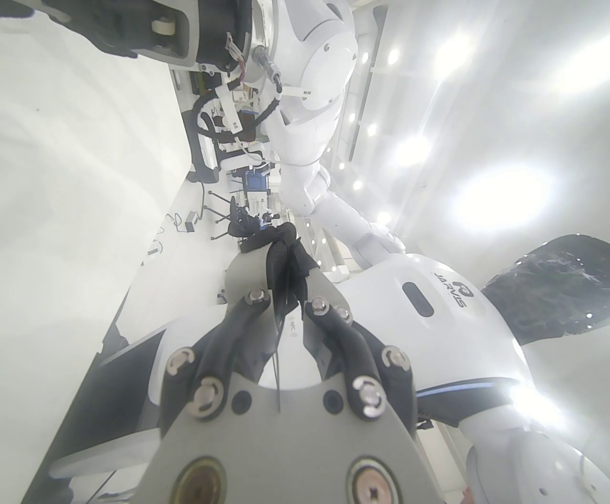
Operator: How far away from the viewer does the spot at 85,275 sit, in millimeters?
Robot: The camera is 256 millimeters from the spot at 85,275.
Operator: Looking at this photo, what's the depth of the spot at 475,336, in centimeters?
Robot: The camera is 32.3 centimeters from the spot at 475,336.
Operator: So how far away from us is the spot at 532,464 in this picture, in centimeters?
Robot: The camera is 25.9 centimeters from the spot at 532,464.
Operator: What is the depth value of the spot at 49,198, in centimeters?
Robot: About 22.0 centimeters.
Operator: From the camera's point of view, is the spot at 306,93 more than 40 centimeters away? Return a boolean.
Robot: false
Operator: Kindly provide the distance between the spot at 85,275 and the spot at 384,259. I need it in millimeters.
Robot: Best guess: 584 millimeters.
